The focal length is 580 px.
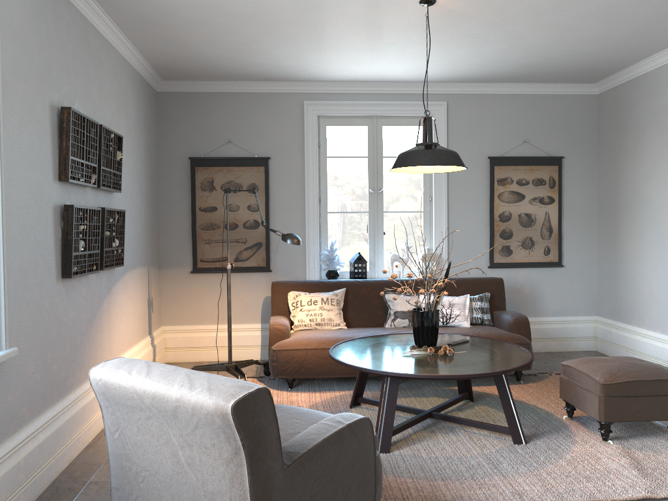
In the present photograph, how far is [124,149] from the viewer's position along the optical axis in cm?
453

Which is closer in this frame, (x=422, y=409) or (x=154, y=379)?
(x=154, y=379)

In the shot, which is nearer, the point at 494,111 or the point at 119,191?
the point at 119,191

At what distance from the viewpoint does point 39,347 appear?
295cm

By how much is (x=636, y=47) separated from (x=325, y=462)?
14.3 ft

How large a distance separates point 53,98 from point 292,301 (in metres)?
2.58

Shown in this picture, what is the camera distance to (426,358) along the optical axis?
3.55m

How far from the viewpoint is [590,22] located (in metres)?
4.12

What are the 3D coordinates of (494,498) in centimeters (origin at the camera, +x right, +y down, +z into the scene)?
(75, 118, 272)

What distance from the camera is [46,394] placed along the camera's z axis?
3.03 m

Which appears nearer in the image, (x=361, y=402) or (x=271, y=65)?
(x=361, y=402)

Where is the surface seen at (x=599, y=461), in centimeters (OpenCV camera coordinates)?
(144, 116, 313)

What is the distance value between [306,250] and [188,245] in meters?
1.16

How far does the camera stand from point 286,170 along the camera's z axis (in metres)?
5.76

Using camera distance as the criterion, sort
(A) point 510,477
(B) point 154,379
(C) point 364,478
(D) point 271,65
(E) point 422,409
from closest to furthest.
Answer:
(B) point 154,379 → (C) point 364,478 → (A) point 510,477 → (E) point 422,409 → (D) point 271,65

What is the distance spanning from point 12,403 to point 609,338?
17.1ft

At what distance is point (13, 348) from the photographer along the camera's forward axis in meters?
2.56

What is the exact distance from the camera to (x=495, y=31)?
4.29 meters

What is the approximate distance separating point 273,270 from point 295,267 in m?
0.23

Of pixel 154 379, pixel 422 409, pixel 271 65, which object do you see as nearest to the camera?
pixel 154 379

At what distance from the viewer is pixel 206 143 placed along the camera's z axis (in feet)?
18.7

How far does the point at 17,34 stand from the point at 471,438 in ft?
10.8

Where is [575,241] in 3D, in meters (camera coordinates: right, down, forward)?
(2.51, -0.05, 6.00)
